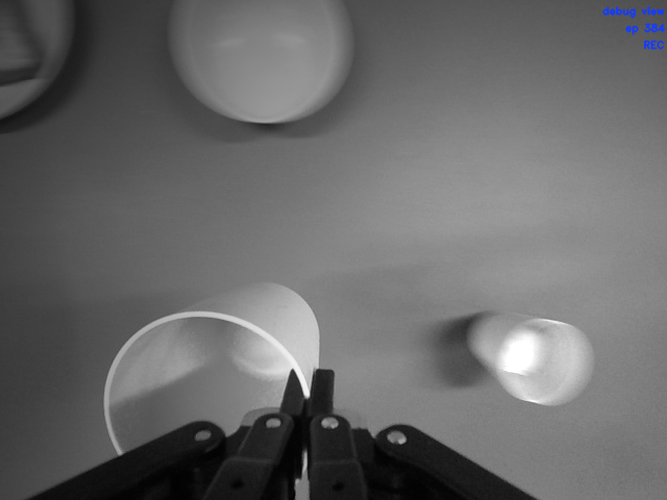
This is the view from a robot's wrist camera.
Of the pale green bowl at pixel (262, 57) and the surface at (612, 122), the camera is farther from the surface at (612, 122).
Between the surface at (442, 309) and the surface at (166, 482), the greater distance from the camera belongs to the surface at (442, 309).
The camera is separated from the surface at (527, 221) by 43.2 centimeters.
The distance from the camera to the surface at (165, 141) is 37.9 centimeters.
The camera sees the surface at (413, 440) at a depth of 11.0 centimeters.
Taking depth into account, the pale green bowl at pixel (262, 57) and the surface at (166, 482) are 36.6 centimeters apart.
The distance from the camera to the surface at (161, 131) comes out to 37.8 centimeters.
